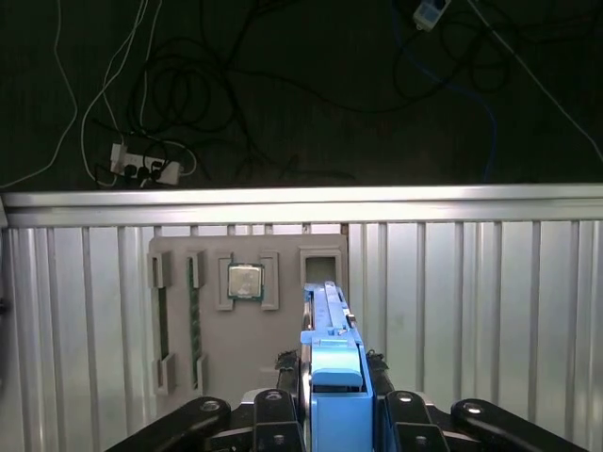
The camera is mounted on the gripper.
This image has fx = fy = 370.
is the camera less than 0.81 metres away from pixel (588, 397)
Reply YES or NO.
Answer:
YES
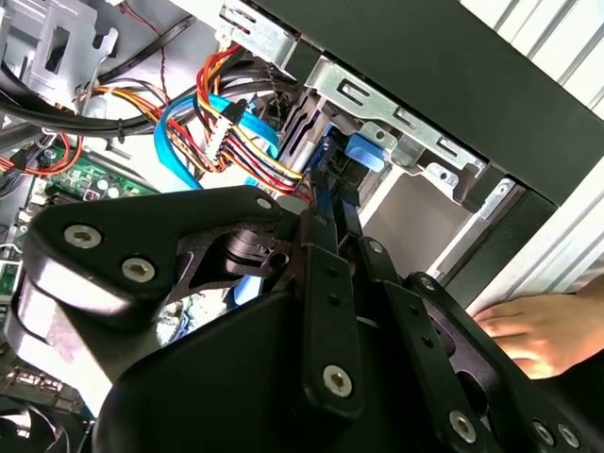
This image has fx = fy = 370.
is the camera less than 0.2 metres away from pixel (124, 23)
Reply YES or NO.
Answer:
NO
